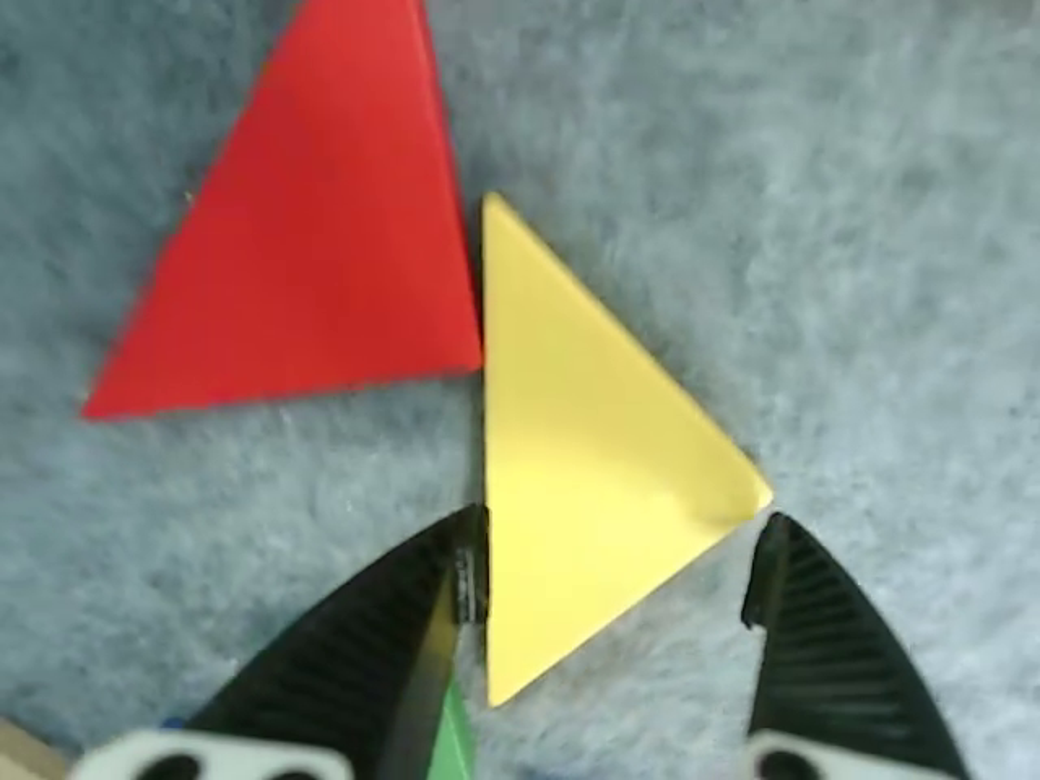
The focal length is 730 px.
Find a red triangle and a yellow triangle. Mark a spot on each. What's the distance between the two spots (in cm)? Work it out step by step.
Red triangle: at (312, 275), depth ≈ 11.7 cm
Yellow triangle: at (615, 480), depth ≈ 12.9 cm
Offset across the image ≈ 6.0 cm
Depth offset = 12.9 − 11.7 = 1.2 cm
Straight-line distance = √(offset across the image² + depth offset²) = √(6.0² + 1.2²) = 6.1 cm
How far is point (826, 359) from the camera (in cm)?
12.8
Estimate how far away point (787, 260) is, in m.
0.122
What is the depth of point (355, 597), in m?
0.099
